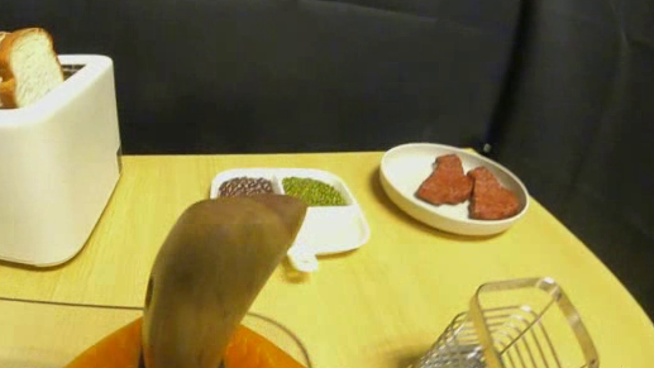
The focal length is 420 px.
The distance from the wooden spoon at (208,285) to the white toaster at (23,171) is twenty-four centimetres.
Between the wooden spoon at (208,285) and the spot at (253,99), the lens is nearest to the wooden spoon at (208,285).
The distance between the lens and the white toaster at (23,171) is twenty-three centimetres.
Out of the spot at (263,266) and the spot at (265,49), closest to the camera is the spot at (263,266).
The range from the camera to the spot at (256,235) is eight centimetres.
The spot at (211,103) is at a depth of sixty-one centimetres.
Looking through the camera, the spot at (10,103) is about twenty-three centimetres away.
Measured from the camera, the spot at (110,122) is thirty-eight centimetres away.
